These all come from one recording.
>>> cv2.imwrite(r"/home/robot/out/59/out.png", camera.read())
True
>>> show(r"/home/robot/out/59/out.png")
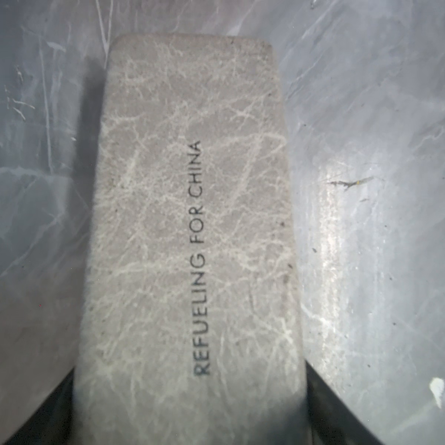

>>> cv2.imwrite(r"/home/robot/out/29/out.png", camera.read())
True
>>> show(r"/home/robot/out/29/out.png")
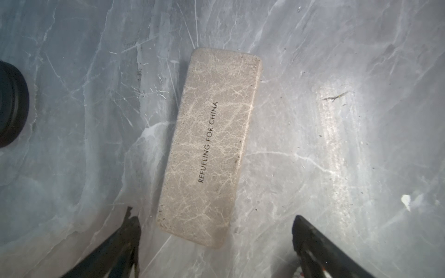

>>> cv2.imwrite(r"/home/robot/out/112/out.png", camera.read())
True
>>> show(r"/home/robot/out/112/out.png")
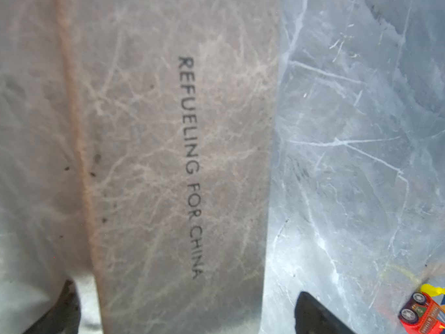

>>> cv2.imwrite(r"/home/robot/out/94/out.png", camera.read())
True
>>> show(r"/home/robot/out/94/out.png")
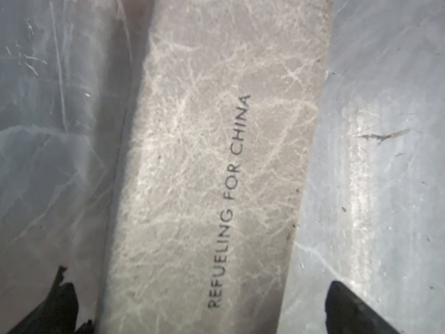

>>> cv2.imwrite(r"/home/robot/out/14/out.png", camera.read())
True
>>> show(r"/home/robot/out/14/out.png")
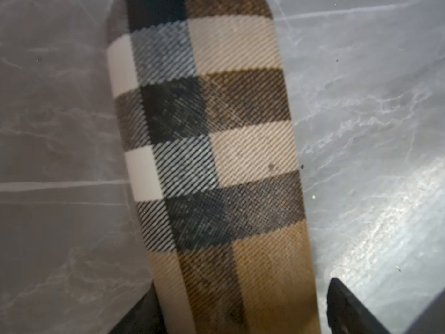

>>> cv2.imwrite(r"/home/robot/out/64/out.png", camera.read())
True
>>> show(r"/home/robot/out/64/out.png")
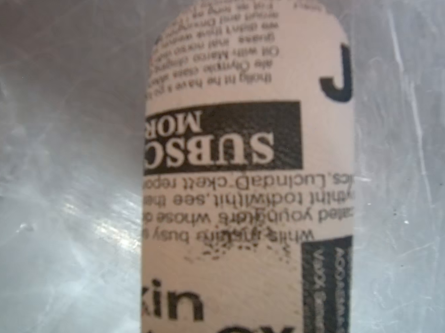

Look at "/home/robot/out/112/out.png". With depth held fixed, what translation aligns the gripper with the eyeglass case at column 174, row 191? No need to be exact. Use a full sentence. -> Lining the jaws up with the eyeglass case at column 174, row 191 requires a translation of 1 cm to the left and 5 cm up.
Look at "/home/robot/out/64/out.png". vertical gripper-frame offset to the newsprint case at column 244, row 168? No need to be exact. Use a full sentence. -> In the gripper's frame, the newsprint case at column 244, row 168 sits relative to its pointing line, up or down, at 7 cm up.
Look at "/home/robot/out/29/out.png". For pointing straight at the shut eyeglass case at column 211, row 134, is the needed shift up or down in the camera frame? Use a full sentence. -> To point right at the shut eyeglass case at column 211, row 134, the image-frame shift for the gripper is up.
